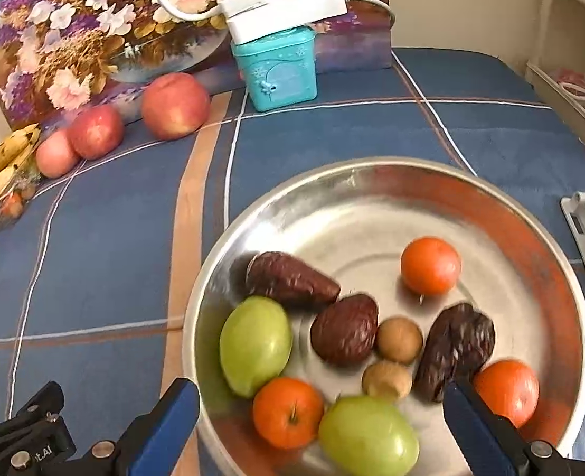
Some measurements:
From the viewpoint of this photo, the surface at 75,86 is 35.4 centimetres away.
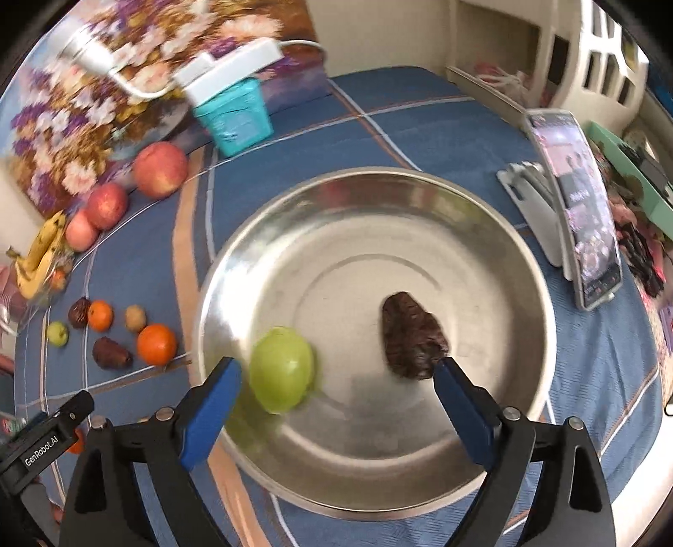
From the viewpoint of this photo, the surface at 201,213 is 23.9 centimetres away.
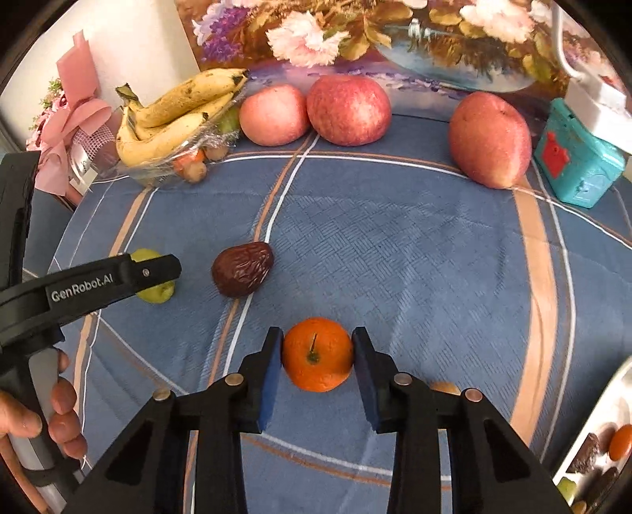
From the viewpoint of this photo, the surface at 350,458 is 11.0 centimetres away.
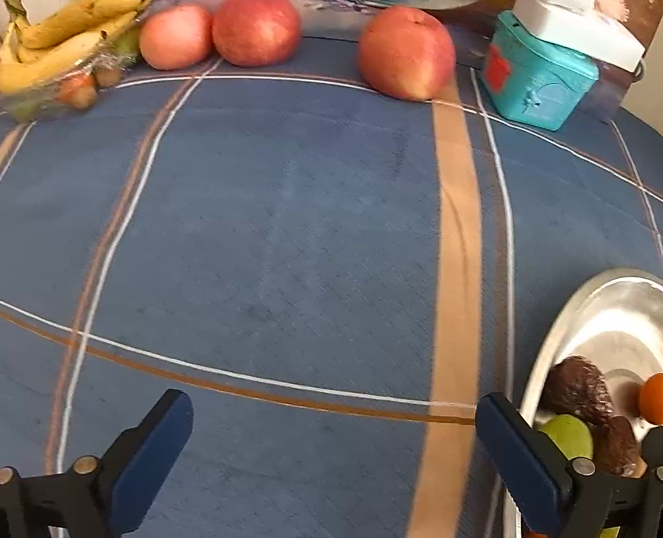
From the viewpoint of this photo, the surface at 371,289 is 17.4 centimetres away.
